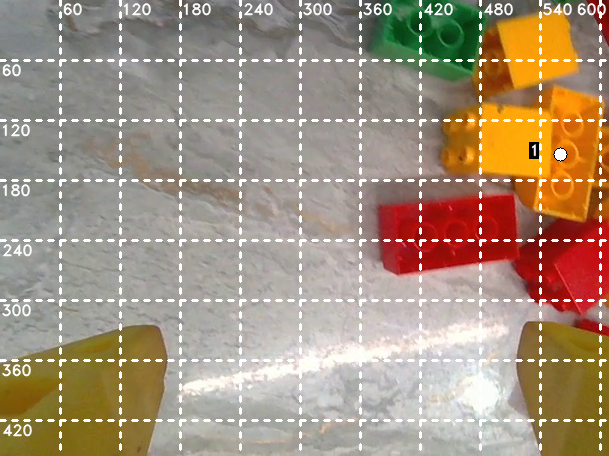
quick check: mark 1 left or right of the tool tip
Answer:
Easy: right.
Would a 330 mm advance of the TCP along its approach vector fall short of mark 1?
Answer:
no
